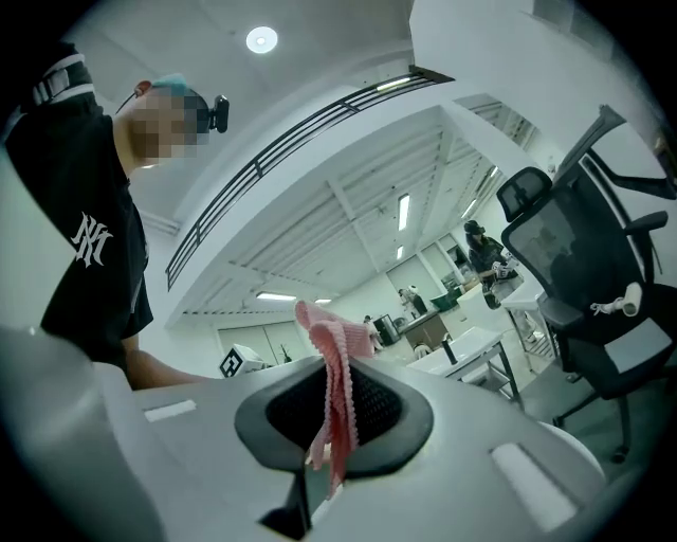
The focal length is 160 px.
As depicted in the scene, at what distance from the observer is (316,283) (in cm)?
469.2

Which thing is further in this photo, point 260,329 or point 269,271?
point 260,329

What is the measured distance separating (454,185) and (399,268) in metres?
3.766

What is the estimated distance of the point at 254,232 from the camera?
1.678 meters

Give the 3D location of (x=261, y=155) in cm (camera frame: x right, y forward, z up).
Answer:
(-117.6, 199.3, 184.5)

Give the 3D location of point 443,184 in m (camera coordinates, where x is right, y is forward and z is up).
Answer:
(2.359, 2.891, 1.991)

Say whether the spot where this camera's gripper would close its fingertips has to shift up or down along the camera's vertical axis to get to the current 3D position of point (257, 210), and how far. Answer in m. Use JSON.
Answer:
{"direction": "up", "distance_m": 0.733}

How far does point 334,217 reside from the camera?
2.537 meters

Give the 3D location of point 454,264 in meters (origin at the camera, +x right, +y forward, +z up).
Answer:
(4.776, 5.677, 0.409)

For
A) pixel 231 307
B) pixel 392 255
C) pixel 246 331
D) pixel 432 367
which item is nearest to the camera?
pixel 432 367

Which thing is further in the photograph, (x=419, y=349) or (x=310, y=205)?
(x=419, y=349)

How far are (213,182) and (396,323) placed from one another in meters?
6.915

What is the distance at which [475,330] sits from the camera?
102.0 cm

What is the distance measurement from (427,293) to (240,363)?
22.188ft

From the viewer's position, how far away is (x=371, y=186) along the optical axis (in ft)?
7.471

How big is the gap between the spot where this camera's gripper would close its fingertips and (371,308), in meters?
6.314

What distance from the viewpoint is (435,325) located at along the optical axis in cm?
285.1

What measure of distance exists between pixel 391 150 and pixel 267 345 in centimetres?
541.6

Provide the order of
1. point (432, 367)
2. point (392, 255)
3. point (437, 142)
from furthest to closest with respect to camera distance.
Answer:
1. point (392, 255)
2. point (437, 142)
3. point (432, 367)

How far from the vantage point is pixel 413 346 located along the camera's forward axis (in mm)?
2900

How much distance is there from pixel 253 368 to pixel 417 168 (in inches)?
126.83

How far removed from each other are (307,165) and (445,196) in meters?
3.997

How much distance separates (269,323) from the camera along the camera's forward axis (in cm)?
489.4

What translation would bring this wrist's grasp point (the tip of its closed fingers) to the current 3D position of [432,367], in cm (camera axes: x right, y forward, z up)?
(68.9, 85.0, -62.5)

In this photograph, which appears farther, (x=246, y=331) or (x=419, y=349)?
(x=246, y=331)

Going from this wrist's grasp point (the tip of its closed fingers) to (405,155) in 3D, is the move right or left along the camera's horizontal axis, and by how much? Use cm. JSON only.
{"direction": "right", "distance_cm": 101.1}

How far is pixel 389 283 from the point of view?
6239 millimetres
